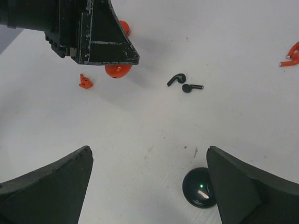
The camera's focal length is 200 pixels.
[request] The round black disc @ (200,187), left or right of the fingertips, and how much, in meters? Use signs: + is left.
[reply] -0.059
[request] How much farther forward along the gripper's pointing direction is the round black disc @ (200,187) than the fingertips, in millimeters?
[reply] 17
